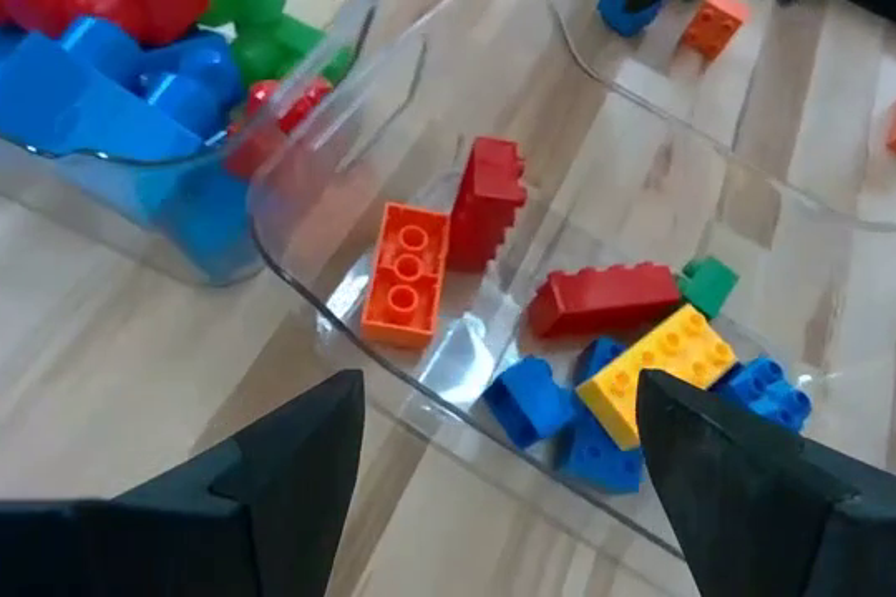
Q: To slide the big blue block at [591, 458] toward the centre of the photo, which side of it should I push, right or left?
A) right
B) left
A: A) right
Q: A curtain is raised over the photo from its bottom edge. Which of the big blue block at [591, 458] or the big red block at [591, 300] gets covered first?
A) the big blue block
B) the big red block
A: A) the big blue block
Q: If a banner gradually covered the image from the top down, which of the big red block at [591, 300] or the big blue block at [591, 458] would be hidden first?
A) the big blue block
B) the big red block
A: B) the big red block
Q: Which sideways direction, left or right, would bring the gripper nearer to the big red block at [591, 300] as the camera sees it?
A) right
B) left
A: A) right
